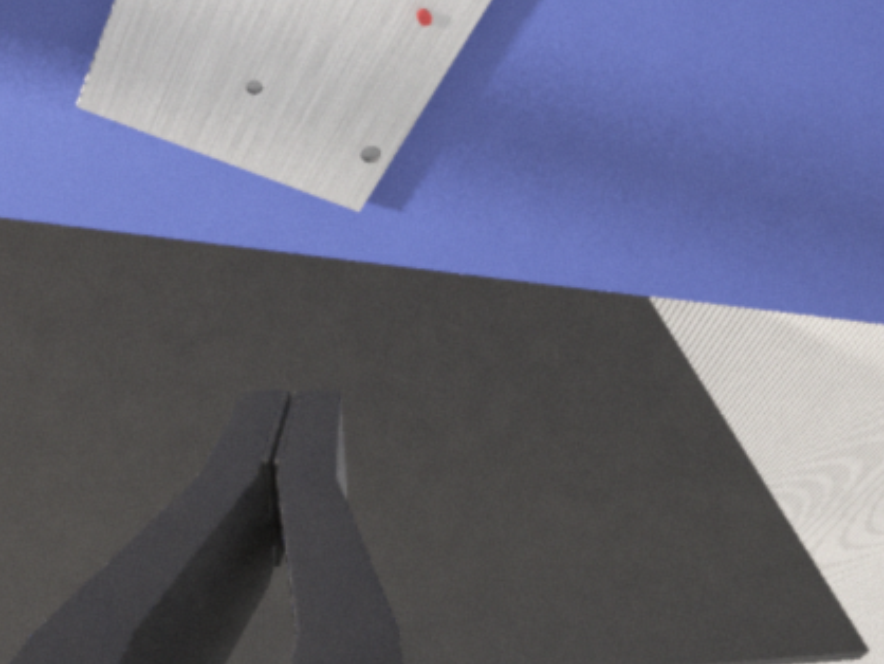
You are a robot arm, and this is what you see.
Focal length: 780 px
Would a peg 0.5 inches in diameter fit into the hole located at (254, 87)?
Nope
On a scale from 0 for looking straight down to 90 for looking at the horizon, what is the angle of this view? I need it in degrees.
Approx. 46°
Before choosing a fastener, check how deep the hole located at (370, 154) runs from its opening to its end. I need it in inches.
Approx. 0.3 inches
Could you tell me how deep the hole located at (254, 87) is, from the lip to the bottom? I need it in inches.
Approx. 0.2 inches
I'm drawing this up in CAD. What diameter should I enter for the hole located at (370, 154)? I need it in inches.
Approx. 0.5 inches
